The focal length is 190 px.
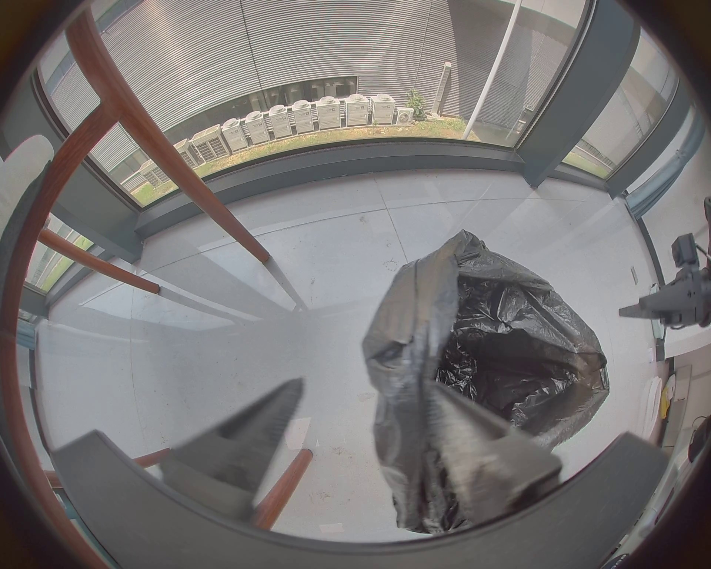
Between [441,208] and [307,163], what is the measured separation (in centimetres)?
37.4

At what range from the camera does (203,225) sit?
1.425 ft

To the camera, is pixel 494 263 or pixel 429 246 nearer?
pixel 494 263

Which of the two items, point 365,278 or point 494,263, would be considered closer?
point 494,263

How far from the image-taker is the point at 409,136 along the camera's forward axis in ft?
1.560

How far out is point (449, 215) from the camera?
0.463m

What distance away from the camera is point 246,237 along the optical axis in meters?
0.310

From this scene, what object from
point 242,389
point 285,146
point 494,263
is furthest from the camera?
point 285,146

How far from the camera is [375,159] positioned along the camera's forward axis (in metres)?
0.458

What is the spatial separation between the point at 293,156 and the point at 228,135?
18.4cm

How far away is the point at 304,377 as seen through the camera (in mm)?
338

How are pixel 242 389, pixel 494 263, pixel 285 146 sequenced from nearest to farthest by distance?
pixel 494 263
pixel 242 389
pixel 285 146

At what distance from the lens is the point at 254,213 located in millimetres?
447

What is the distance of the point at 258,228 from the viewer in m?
0.434

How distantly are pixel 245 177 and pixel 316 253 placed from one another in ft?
0.952

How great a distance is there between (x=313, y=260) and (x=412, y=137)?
0.476 meters

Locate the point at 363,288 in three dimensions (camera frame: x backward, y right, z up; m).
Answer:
(-0.395, 0.018, -0.007)

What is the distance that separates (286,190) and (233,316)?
348 millimetres

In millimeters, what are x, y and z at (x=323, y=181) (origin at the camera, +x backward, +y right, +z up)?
(-483, -86, 281)

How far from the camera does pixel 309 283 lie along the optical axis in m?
0.395

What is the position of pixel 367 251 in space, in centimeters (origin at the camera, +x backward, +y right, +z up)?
(-42.2, 2.7, 7.4)

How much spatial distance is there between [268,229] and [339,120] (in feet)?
1.123
